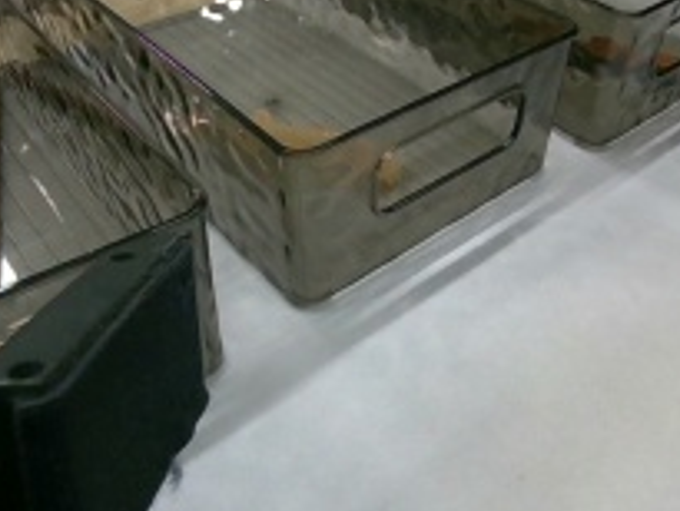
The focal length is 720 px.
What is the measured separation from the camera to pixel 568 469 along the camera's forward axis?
23.3 cm

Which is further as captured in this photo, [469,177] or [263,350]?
[469,177]

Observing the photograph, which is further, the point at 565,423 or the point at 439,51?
the point at 439,51

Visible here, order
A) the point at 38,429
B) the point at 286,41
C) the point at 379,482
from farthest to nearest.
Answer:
the point at 286,41 > the point at 379,482 > the point at 38,429

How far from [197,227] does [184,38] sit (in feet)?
0.868

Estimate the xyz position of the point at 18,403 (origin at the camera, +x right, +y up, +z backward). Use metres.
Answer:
(-0.028, -0.013, -0.066)

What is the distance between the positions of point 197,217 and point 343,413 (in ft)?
0.285

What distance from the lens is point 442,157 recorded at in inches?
13.84

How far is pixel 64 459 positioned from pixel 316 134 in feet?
1.005

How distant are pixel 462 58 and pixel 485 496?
22.3 cm

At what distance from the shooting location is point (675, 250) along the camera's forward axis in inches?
11.99

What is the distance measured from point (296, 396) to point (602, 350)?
0.116m

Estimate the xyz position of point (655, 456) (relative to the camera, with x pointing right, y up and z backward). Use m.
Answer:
(0.106, -0.067, -0.234)

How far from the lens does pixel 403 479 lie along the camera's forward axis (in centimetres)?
23.3

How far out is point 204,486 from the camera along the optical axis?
23.5 cm

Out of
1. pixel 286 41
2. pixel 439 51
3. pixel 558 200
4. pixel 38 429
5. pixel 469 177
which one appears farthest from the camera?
pixel 286 41

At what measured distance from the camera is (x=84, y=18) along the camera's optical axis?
331 mm

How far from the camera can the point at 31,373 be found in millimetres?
71

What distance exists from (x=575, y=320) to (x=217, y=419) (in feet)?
0.459

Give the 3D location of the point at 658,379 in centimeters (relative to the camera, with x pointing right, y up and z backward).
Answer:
(11.8, -4.6, -25.7)

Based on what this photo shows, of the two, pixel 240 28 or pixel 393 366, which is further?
pixel 240 28

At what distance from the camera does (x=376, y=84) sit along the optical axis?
0.402 m

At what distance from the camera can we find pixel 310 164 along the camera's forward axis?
236 mm
